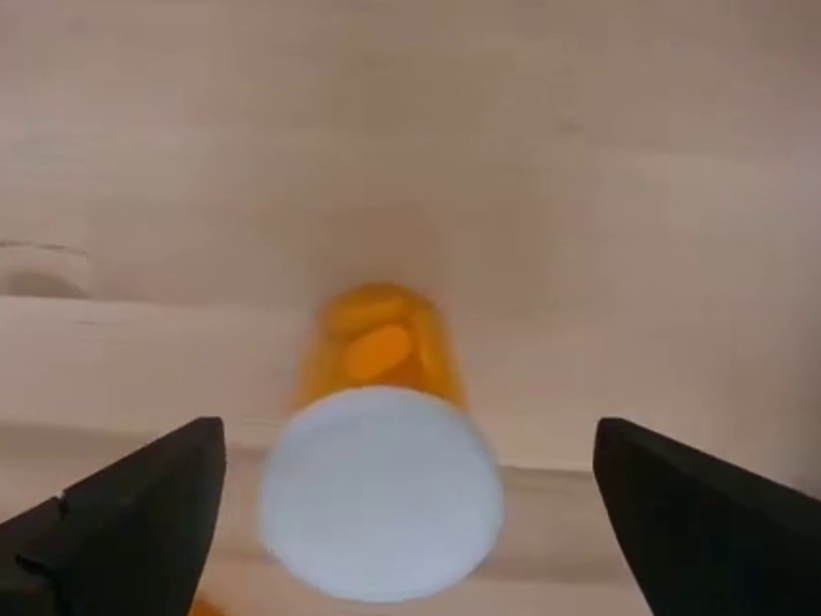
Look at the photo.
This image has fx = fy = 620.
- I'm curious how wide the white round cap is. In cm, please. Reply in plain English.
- Roughly 4.3 centimetres.
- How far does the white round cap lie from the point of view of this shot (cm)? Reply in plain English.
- The camera is 10.9 centimetres from the white round cap.
